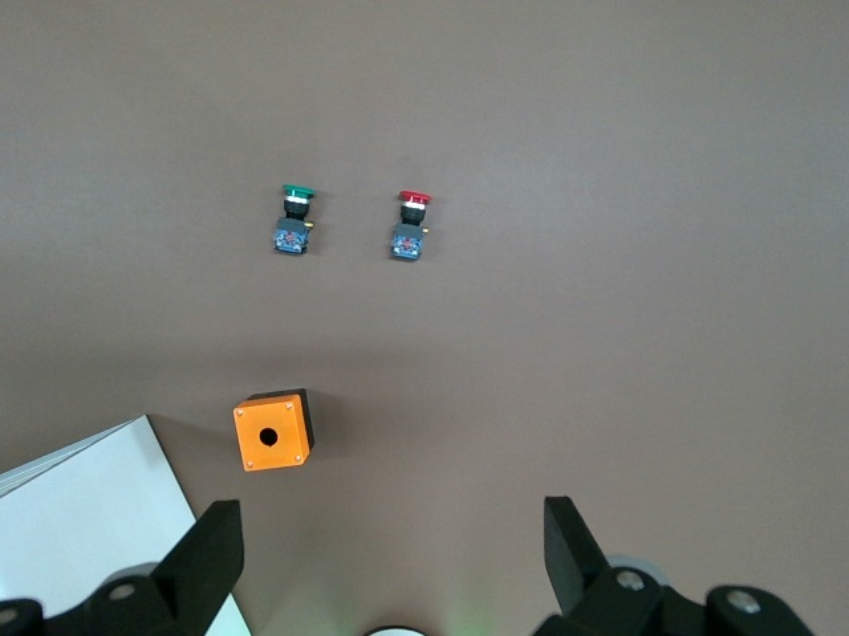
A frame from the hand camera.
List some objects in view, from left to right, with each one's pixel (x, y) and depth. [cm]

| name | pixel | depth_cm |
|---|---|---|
| white paper stack | [74, 517] | 48.4 |
| orange box | [275, 429] | 59.8 |

